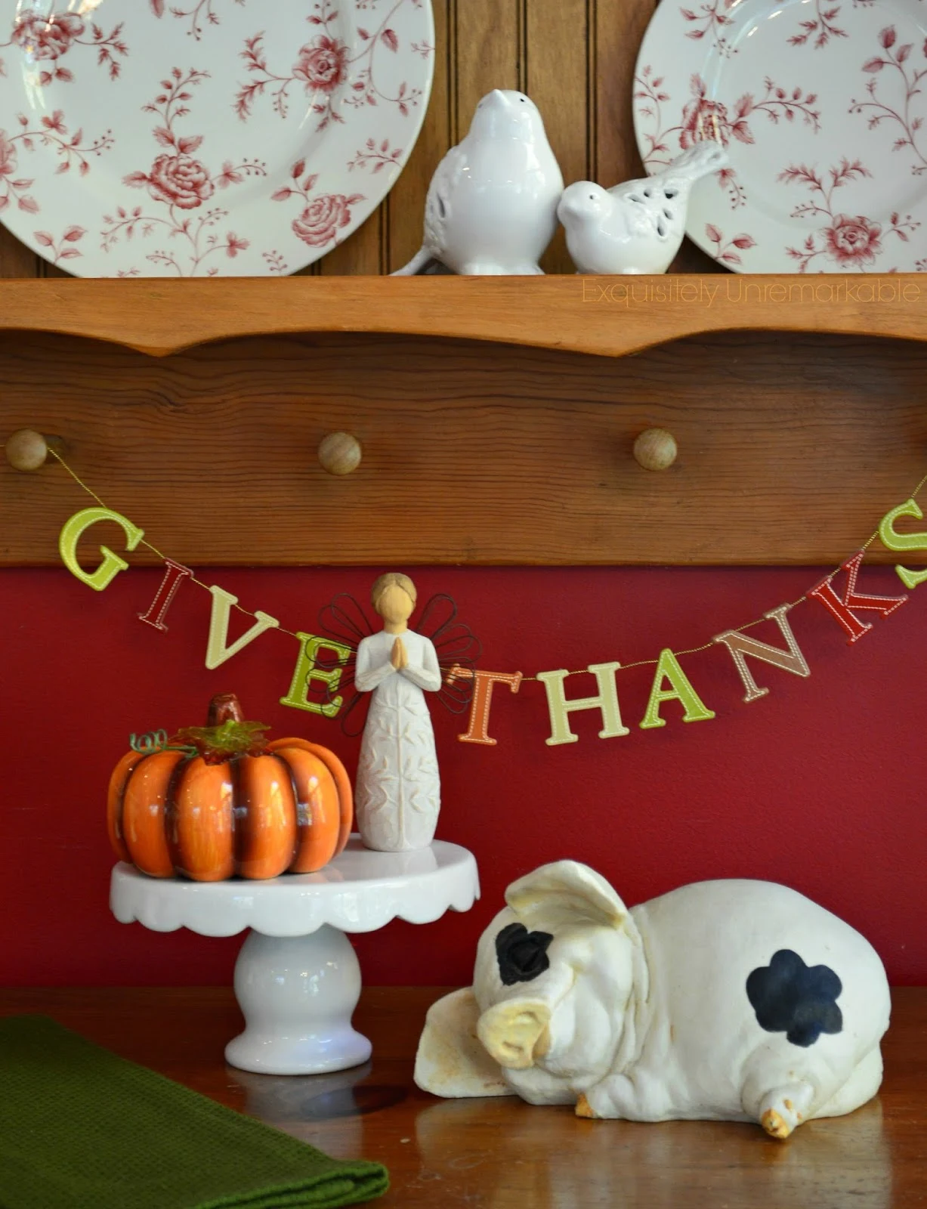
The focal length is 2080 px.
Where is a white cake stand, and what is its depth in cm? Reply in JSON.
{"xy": [302, 941], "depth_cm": 95.1}
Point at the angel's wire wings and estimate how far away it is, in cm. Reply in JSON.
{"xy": [427, 626], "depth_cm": 108.0}
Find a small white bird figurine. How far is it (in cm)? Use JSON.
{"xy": [492, 195], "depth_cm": 96.9}
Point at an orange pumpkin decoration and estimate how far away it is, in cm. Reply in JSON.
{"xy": [230, 802], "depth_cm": 91.3}
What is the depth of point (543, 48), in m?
1.064
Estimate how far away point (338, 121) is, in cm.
105.2
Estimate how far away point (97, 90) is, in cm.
105.6
